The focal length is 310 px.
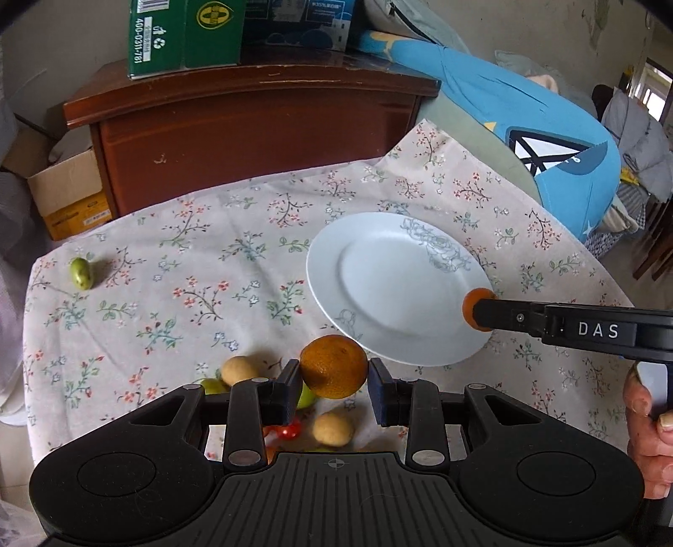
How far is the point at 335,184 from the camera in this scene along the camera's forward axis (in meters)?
0.421

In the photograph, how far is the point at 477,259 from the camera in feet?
1.225

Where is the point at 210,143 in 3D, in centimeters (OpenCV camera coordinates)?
(-14.2, -16.6, 30.6)

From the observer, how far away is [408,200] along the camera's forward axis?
432 mm

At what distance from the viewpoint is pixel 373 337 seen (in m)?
0.258

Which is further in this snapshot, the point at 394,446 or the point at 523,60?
the point at 523,60

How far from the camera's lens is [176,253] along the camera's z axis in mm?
294

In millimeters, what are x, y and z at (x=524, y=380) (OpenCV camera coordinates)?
(184, 88, 261)

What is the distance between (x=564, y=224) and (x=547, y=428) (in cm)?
36.0

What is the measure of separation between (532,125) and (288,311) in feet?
1.207

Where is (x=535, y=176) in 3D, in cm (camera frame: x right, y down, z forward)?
(24.9, -14.4, 31.9)

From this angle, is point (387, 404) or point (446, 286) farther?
point (446, 286)

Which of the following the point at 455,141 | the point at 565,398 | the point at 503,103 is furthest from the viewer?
the point at 455,141

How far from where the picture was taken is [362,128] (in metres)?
0.408

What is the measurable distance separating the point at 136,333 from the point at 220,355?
0.082m

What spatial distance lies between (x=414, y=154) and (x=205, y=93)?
0.313m

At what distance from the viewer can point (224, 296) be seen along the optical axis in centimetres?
27.2

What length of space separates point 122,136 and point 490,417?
36.3 centimetres

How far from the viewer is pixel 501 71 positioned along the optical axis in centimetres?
30.4

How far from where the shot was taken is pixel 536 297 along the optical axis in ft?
1.132

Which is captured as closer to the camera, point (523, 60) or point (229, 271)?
point (229, 271)

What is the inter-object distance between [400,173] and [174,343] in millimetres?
401

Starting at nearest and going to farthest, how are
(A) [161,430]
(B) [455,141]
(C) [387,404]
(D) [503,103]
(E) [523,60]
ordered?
(A) [161,430] → (C) [387,404] → (D) [503,103] → (B) [455,141] → (E) [523,60]
